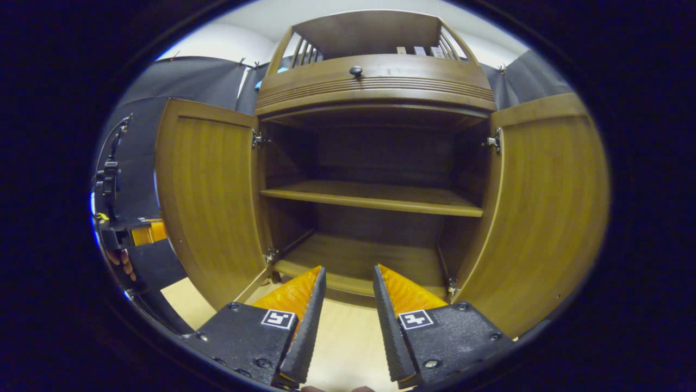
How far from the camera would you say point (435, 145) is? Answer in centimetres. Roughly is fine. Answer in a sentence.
I'd say 47 cm.
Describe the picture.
A fisheye view shows a gripper with black and orange jaws facing a brown cabinet with both doors open and empty shelves inside.
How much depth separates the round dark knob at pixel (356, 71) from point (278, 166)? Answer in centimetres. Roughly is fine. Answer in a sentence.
The gap is 19 cm.
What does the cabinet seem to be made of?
Brown wood.
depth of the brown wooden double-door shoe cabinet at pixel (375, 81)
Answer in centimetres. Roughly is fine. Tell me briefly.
Estimated at 25 cm.
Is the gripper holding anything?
No, it's empty.
